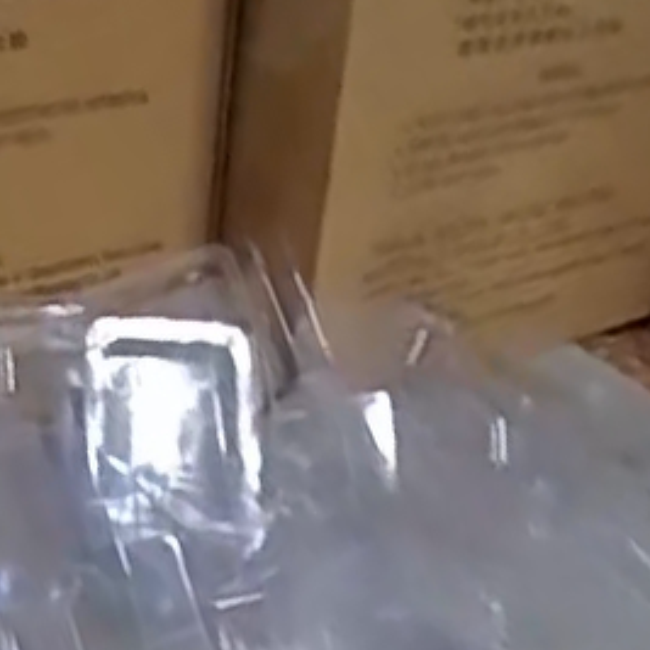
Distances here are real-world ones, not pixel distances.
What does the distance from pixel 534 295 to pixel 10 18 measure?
13.09 inches

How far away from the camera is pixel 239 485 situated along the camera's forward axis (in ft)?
1.802

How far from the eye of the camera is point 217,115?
0.665 meters

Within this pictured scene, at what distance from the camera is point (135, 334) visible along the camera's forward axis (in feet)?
1.997

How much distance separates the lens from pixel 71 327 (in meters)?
0.609

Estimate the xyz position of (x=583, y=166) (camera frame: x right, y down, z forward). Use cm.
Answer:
(13.2, -8.2, 76.3)

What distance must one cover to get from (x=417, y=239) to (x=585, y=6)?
138 mm

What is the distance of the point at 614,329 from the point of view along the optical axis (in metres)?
0.863

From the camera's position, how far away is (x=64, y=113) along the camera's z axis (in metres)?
0.616

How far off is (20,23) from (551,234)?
315mm

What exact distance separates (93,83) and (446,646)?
26.9cm

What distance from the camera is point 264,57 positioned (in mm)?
659

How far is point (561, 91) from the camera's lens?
725 mm

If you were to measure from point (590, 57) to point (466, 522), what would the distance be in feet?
0.834

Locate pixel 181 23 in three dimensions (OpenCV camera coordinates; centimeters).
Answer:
(-6.2, -13.1, 62.4)

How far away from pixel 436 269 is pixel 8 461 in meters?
0.232

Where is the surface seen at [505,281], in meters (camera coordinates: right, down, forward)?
(0.092, -0.023, 0.765)

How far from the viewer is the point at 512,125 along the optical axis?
715 millimetres
